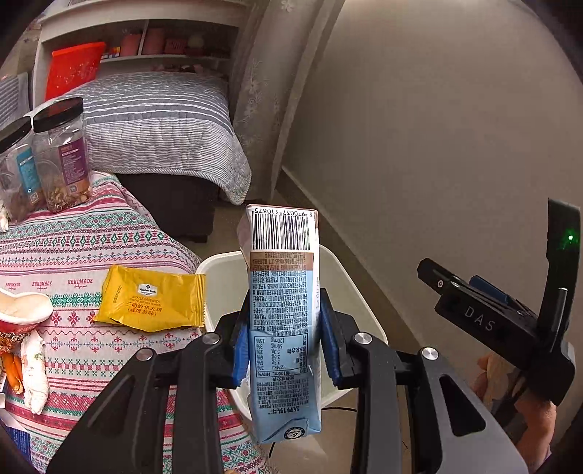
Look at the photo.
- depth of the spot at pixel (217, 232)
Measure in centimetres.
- Somewhere near 66.4 centimetres.
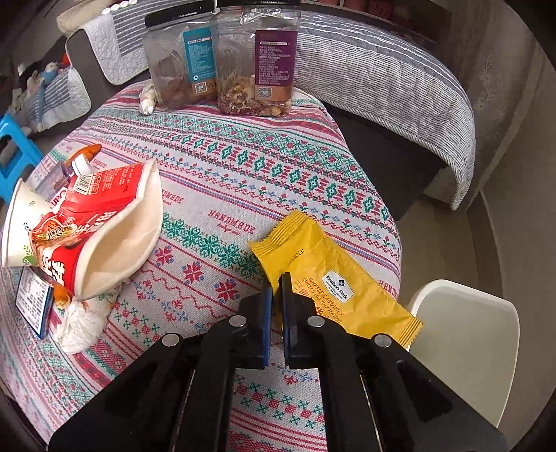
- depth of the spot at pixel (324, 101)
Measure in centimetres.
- Somewhere near 28.3 centimetres.
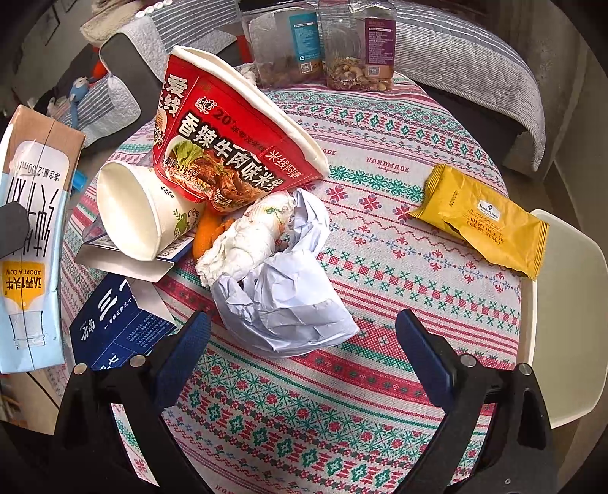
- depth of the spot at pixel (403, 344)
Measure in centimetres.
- Somewhere near 10.0 centimetres.
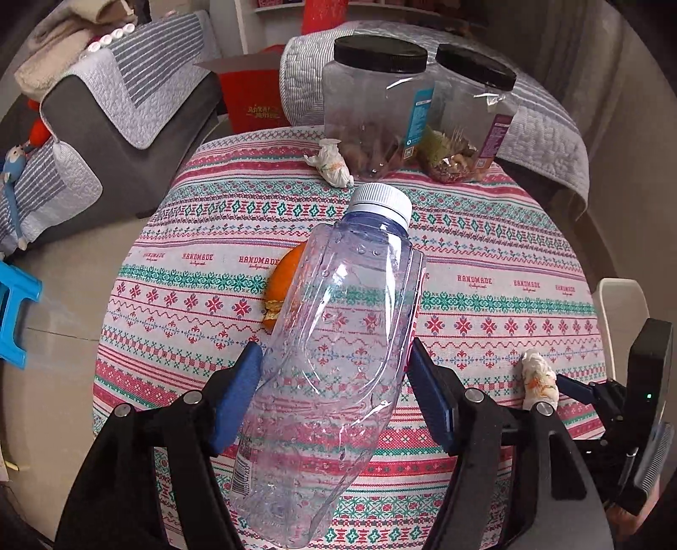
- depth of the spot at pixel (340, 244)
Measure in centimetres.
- Somewhere near 10.8 centimetres.
